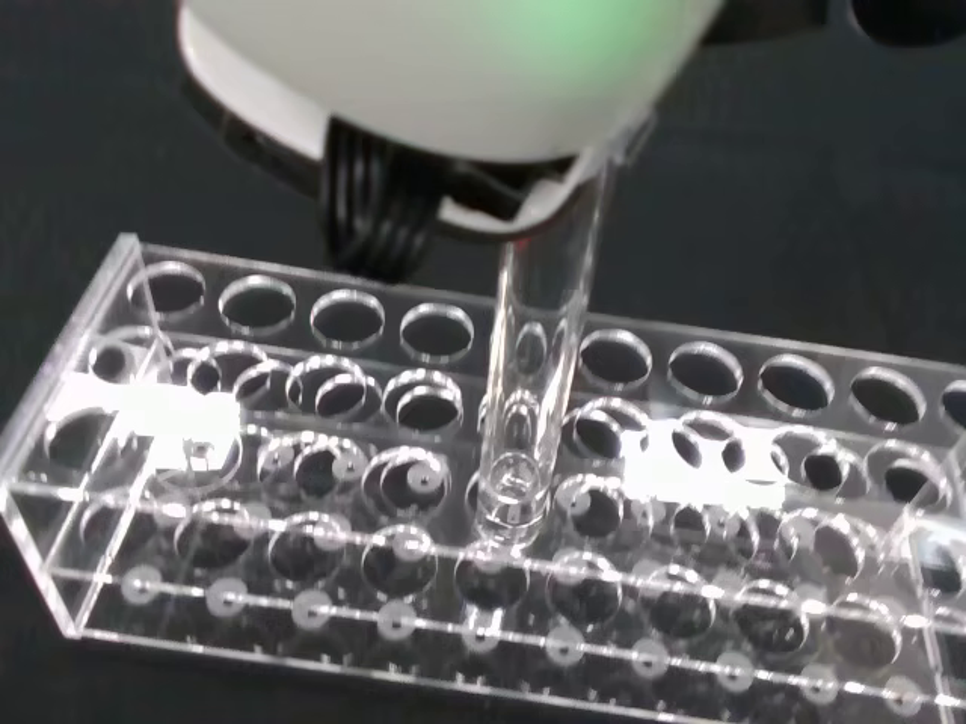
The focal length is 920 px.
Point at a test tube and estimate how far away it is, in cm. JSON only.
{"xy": [545, 267], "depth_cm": 17.5}
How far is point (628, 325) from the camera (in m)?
0.26
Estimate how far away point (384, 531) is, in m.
0.23
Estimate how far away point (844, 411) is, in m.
0.24
